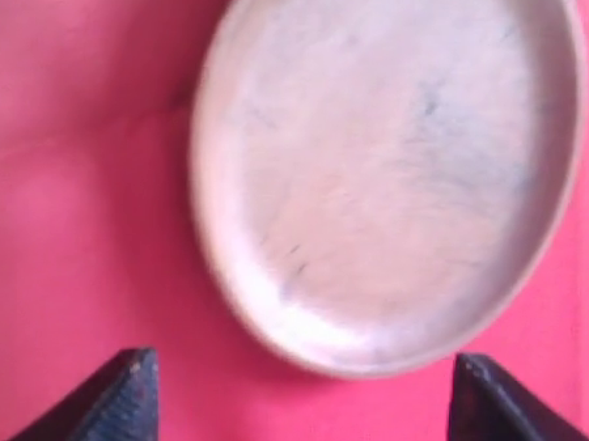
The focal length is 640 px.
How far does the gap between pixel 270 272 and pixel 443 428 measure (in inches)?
4.49

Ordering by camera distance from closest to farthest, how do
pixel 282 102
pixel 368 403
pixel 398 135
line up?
pixel 282 102 → pixel 398 135 → pixel 368 403

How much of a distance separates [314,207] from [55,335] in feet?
0.268

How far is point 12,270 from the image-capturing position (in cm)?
16.7

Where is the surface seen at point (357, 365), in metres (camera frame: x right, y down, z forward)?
(0.021, 0.047, 0.209)

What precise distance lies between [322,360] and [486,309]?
0.224ft

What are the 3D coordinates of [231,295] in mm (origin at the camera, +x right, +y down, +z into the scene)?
(-18, 21, 184)

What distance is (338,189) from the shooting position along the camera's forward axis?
200mm

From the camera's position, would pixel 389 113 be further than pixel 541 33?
No

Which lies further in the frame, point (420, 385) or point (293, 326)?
point (420, 385)

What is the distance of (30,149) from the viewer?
0.163 metres

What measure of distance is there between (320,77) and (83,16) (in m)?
0.066

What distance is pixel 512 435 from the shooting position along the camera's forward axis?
3.54 inches

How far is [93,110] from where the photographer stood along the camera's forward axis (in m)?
0.169

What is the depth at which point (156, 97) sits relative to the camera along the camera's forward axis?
17.5cm

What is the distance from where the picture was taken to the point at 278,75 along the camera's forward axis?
0.182 metres

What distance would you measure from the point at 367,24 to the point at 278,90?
35 millimetres

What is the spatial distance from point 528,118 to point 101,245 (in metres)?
0.153

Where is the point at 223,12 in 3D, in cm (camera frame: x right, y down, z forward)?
(-2.0, -5.7, 17.9)

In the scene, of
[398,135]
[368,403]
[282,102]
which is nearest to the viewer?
[282,102]

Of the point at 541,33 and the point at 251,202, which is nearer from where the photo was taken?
the point at 251,202

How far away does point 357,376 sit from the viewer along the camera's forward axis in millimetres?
209

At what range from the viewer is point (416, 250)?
219 millimetres
